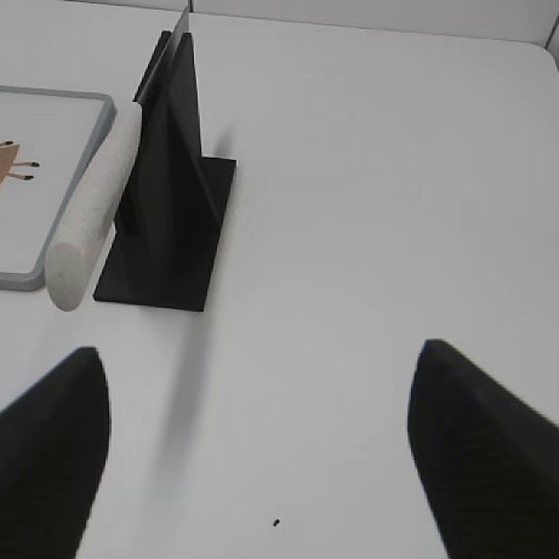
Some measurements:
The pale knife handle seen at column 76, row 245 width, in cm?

2.1

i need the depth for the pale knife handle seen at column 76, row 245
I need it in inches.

10.1

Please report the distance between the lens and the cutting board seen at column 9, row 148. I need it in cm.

50.0

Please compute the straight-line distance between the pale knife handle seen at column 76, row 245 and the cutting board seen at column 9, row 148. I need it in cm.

29.3

